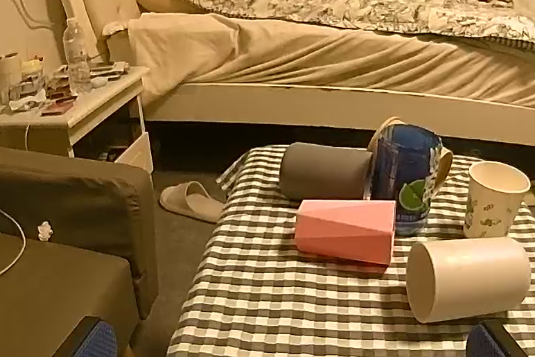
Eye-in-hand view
Query: To tow the plain white cylinder cup seen at 469,279 further from the centre of the photo, which side of it should the rope be tied to, left or right?
Result: right
Query: Suppose the plain white cylinder cup seen at 469,279 gets flicked horizontally so it leaves the picture as soon as possible. Does it go right or left?
Result: right
